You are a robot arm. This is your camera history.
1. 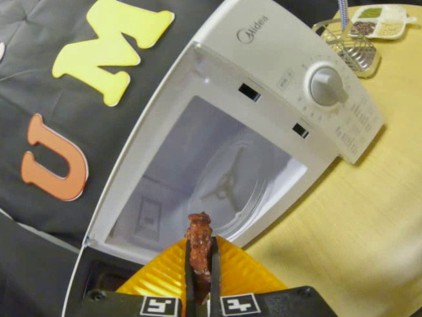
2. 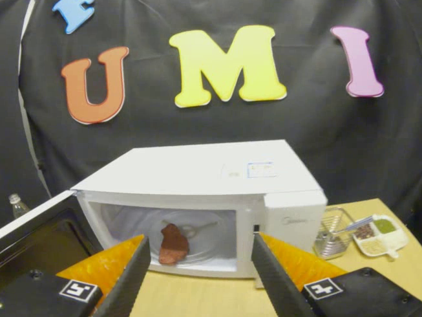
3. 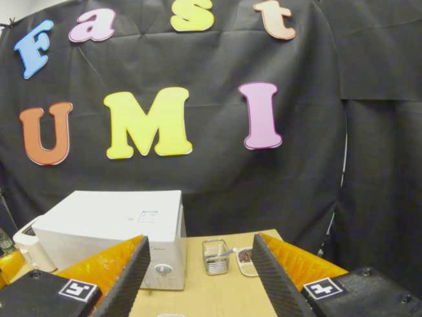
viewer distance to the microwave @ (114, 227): 464 millimeters.
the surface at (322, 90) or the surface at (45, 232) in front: The surface at (45, 232).
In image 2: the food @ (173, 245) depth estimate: 433 millimeters.
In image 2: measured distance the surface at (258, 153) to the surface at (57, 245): 464 millimeters.
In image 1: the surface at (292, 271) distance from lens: 229 millimeters.
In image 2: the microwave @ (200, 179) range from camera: 347 millimeters.
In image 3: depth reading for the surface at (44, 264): 418 millimeters.
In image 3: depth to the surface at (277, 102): 839 millimeters.
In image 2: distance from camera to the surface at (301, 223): 244 millimeters.
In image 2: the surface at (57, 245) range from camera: 257 millimeters.
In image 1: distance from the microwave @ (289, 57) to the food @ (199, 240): 171 millimeters.
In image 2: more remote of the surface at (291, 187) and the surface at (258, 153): The surface at (258, 153).
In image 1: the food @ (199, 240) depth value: 123 millimeters.
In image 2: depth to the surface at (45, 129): 736 millimeters.
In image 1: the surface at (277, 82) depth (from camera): 153 millimeters.
